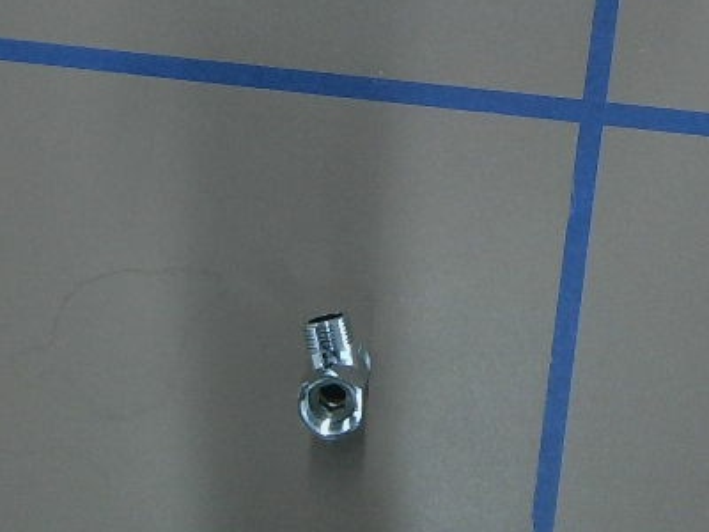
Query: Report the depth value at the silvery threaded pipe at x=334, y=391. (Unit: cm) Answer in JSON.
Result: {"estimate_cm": 32.9}
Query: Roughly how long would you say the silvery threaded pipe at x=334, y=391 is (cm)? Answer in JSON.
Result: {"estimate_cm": 4.8}
